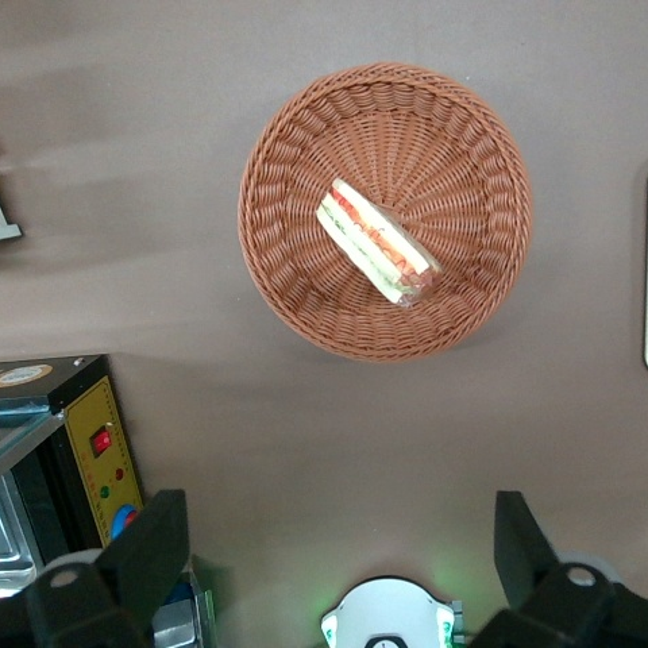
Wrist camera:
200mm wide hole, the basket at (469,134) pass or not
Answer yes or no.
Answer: No
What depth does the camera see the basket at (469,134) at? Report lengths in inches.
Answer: 20.3in
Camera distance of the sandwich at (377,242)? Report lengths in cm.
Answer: 48.5cm
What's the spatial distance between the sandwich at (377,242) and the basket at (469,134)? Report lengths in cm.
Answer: 14.7cm
